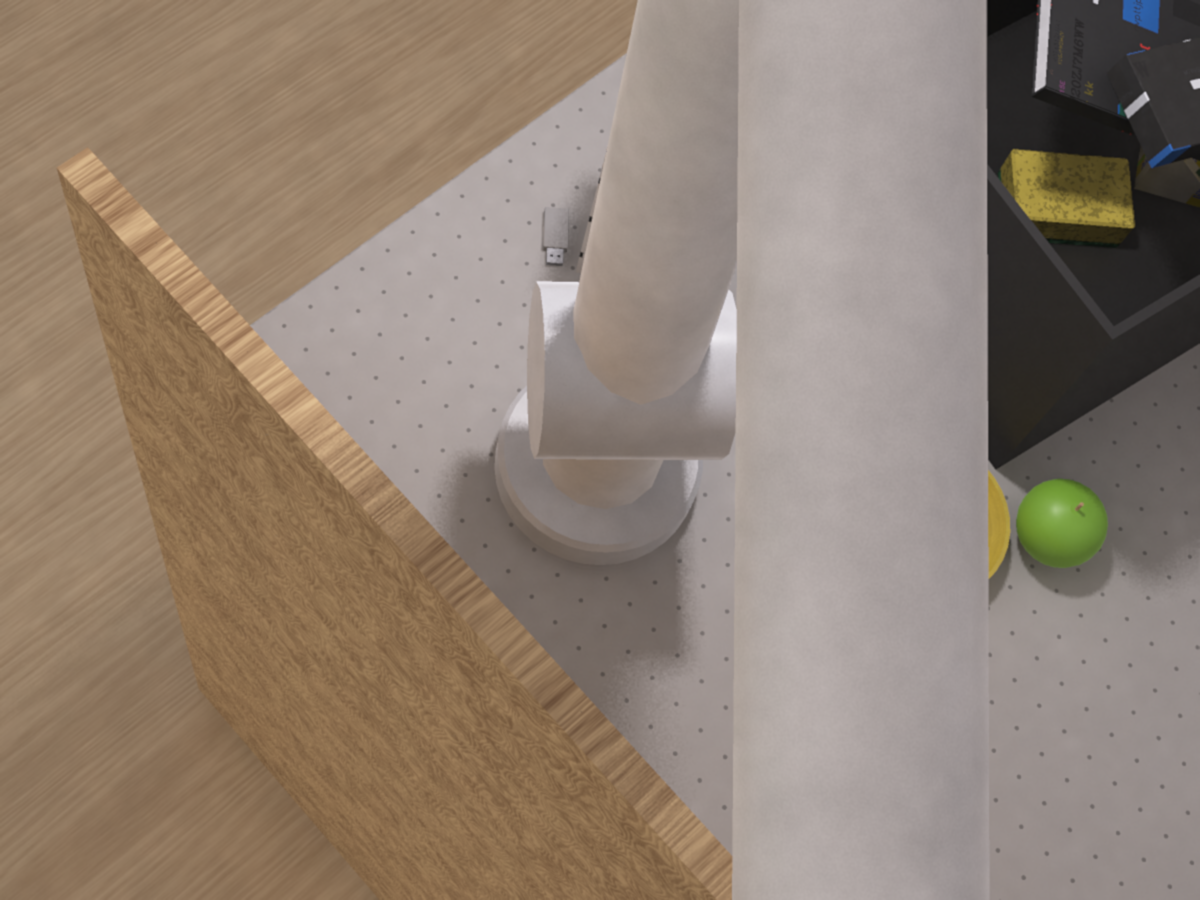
how far is it the spot at pixel 539,857 to the USB stick at 555,234
A rough figure will do.
45 cm
hey which is further back, the USB stick at 555,234 or the spot at pixel 990,189
the USB stick at 555,234
Compute the depth of the sponge at 1072,196 in camera coordinates. A rough figure will do.
139 cm
Distance, the spot at pixel 1011,94 to the sponge at 1072,196? A rough figure will do.
12 cm
Please report the distance between the lens and the spot at pixel 539,857. A rough figure will do.
115 cm
Tell me the distance between the spot at pixel 549,375 and the spot at pixel 990,189. A rough figure will do.
31 cm
Verify: the spot at pixel 549,375 has smaller depth from the camera than the spot at pixel 914,359.
no
